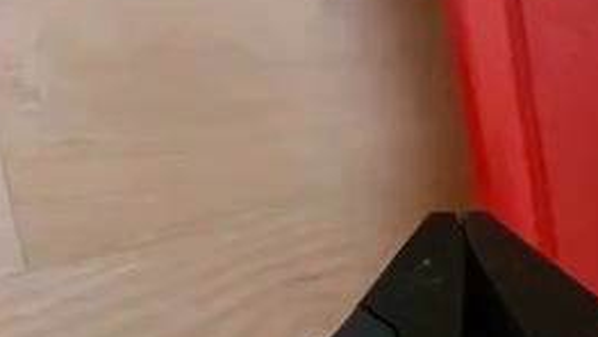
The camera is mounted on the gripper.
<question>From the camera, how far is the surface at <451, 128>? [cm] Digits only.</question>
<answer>13.7</answer>
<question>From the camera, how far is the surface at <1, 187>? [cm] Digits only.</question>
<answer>12.3</answer>
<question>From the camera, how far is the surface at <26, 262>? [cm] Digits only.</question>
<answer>12.5</answer>
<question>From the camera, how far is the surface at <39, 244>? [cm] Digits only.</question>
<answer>12.5</answer>
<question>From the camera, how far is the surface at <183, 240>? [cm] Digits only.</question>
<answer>13.0</answer>
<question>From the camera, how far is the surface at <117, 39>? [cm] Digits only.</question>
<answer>12.4</answer>
